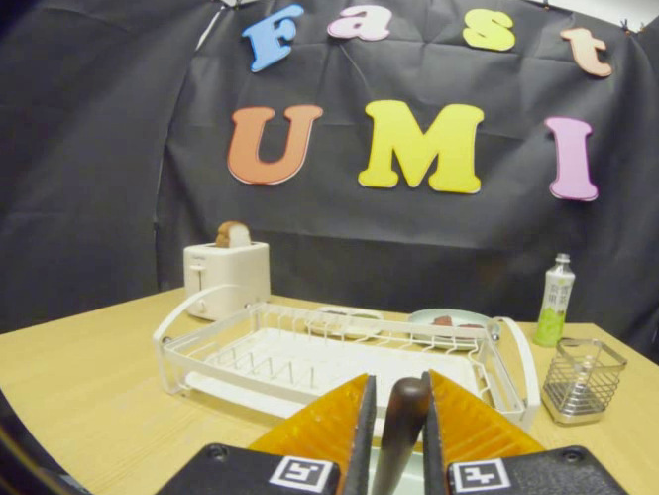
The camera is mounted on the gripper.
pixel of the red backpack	red backpack not found
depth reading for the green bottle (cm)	49.2
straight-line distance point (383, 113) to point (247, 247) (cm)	58.5
